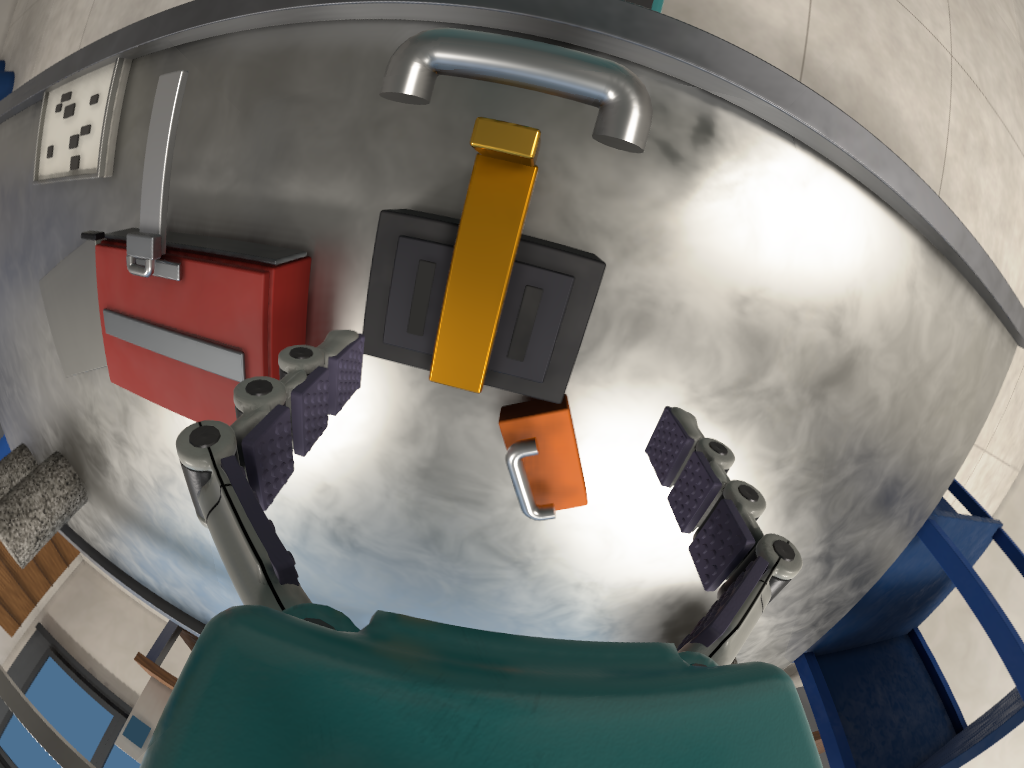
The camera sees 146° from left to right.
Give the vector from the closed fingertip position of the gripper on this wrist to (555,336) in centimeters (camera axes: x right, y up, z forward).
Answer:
(2.4, 3.1, 7.5)

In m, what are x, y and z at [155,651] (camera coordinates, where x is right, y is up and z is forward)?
(-2.197, -1.649, 1.377)

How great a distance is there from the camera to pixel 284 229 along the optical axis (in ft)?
0.821

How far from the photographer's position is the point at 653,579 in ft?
1.237

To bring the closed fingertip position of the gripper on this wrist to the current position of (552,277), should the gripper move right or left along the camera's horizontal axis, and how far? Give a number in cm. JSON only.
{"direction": "right", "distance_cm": 2.1}

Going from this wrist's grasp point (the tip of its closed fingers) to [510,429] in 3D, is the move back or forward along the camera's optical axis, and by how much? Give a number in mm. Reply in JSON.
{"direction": "forward", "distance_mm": 129}

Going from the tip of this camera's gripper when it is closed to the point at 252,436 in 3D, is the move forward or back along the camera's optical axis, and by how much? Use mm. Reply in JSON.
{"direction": "back", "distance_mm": 72}

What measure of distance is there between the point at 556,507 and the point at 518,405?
88 millimetres

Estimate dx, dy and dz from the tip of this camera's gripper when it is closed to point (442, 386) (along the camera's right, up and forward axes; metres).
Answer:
(-0.052, 0.003, 0.146)

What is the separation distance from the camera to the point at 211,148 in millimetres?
221

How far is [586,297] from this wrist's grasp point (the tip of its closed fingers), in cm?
9.4

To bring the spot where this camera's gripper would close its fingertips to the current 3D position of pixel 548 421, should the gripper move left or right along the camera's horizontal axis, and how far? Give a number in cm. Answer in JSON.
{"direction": "right", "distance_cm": 2.4}

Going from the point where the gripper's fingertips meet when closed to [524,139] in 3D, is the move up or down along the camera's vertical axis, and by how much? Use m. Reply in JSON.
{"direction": "up", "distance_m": 0.104}

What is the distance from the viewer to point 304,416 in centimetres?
10.1

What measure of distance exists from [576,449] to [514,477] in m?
0.049

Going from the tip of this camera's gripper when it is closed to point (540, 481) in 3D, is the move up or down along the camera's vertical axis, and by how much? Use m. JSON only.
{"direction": "down", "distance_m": 0.069}

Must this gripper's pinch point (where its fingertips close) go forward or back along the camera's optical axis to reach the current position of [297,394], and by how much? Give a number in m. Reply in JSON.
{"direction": "back", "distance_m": 0.053}

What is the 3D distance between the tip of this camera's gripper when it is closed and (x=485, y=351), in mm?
76

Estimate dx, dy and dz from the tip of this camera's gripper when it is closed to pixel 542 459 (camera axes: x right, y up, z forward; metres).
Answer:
(0.021, -0.050, 0.138)

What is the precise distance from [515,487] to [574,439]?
0.175 feet
